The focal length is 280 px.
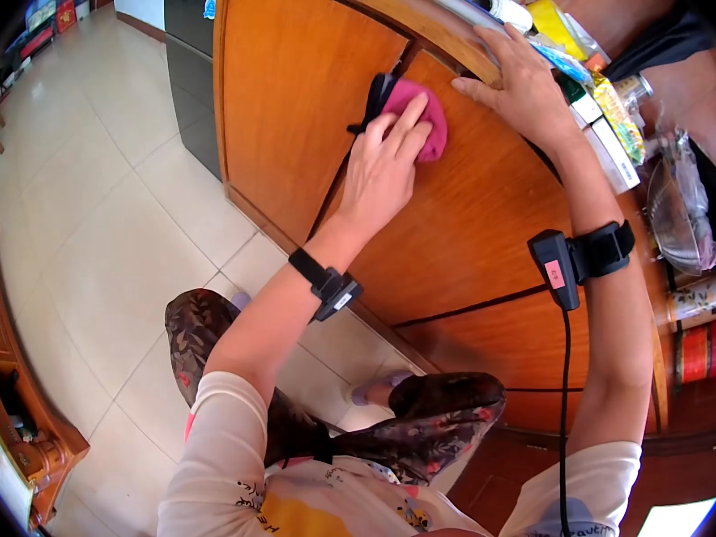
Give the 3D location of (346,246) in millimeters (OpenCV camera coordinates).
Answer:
(-12, -24, 300)

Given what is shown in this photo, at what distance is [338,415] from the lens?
0.793 m

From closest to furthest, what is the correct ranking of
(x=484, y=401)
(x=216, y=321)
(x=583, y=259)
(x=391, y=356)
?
(x=583, y=259)
(x=216, y=321)
(x=484, y=401)
(x=391, y=356)

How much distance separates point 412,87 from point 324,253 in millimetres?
203

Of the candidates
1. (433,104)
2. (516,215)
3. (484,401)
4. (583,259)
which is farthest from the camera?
(484,401)

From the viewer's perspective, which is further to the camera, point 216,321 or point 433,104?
point 216,321

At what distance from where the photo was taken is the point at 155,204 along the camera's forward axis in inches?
29.53

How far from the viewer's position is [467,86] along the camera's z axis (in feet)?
0.665

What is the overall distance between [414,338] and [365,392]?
22.0 cm

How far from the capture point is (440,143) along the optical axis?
0.256 meters

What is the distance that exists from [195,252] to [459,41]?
89.6 centimetres

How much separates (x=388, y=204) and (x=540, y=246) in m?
0.165

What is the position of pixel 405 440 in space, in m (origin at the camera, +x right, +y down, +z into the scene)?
(0.096, 0.347, 0.474)

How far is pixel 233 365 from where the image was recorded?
0.818ft

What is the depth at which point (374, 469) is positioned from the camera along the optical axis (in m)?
0.382

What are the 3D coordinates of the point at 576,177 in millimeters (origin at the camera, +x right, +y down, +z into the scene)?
(161, -68, 148)

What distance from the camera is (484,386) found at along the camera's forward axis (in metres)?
0.494

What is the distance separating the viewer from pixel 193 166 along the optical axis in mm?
787

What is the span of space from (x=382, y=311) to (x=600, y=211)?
647 mm

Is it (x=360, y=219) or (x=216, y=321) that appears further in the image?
(x=216, y=321)

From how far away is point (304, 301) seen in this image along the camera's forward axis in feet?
0.975

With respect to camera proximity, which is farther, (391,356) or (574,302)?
(391,356)

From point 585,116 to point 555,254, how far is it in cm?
31.7
